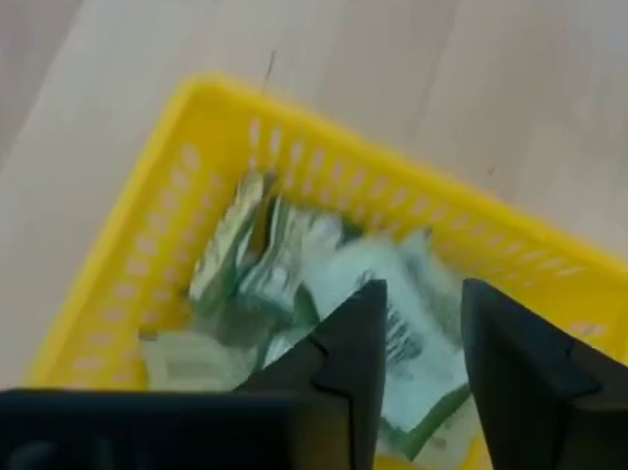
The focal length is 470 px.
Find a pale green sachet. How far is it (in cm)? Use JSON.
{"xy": [192, 364], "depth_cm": 14.5}
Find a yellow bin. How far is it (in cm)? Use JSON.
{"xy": [227, 132], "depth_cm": 14.0}
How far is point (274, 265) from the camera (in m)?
0.150
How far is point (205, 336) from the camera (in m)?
0.144
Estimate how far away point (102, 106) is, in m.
0.170
